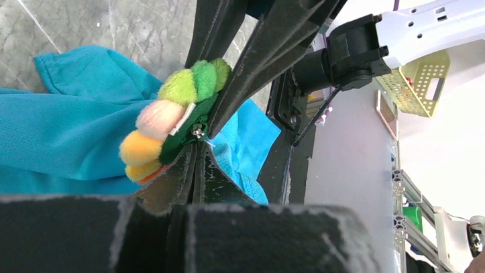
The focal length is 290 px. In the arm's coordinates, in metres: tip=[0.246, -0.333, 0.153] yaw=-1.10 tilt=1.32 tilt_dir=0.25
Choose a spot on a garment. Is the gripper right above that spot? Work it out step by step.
Garment: pixel (19, 141)
Going straight down, the gripper lands at: (125, 168)
Offset right in the image ≈ -0.069 m
Offset up in the image ≈ 0.007 m
Image right, in the arm's axes = (cos(yaw), sin(yaw)) = (cos(-1.10), sin(-1.10)) = (0.454, -0.891)
Image up, in the arm's axes = (-sin(yaw), cos(yaw)) = (0.891, 0.454)
Move = offset right × image right + offset up × image up = -0.069 × (0.454, -0.891) + 0.007 × (0.891, 0.454) = (-0.025, 0.065) m
Goal = tip + move = (0.246, -0.333) + (-0.025, 0.065) = (0.221, -0.268) m
Length of the move = √((-0.025)² + 0.065²) = 0.070 m
Lined up (within 0.02 m)? 0.070 ≥ 0.02, so no
